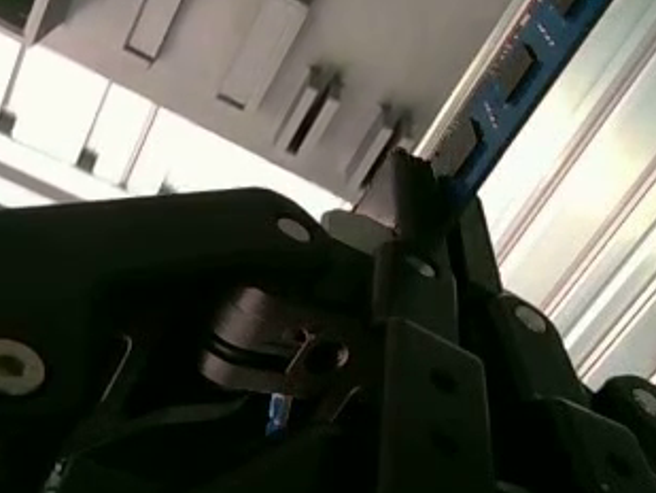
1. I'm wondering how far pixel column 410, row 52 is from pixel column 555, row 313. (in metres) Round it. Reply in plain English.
Between pixel column 555, row 313 and pixel column 410, row 52, the distance is 0.16 metres.
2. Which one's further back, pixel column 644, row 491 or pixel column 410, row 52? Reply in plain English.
Of pixel column 644, row 491 and pixel column 410, row 52, the one sitting further away is pixel column 410, row 52.
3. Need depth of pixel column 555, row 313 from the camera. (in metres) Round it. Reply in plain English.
From the lens, pixel column 555, row 313 is about 0.43 metres away.
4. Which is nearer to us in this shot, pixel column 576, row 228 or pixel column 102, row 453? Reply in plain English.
From the camera's viewpoint, the closer of pixel column 576, row 228 and pixel column 102, row 453 is pixel column 102, row 453.
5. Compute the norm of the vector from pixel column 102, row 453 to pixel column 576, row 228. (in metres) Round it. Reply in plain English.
The distance of pixel column 102, row 453 from pixel column 576, row 228 is about 0.35 metres.
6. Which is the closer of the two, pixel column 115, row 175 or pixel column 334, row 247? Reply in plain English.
In the depth comparison of pixel column 115, row 175 and pixel column 334, row 247, the closer one is pixel column 334, row 247.
